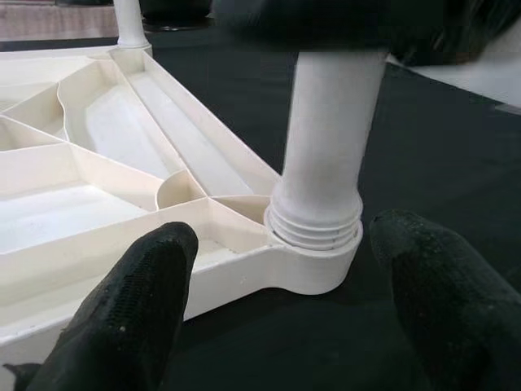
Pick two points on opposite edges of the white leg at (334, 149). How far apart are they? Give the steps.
Actual size ≈ 3.2 cm
Endpoints: (287, 143), (363, 154)
Size in pixels = √((363 − 287)² + (154 − 143)²) = 77 px
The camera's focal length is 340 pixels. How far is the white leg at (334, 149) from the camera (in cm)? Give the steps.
Distance = focal length × actual size ÷ size in pixels = 340 × 3.2 ÷ 77 = 14.1 cm
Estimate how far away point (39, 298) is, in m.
0.154
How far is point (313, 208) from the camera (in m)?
0.143
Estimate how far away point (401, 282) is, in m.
0.078
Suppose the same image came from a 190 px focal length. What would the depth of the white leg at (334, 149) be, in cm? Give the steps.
Distance = focal length × actual size ÷ size in pixels = 190 × 3.2 ÷ 77 = 7.9 cm
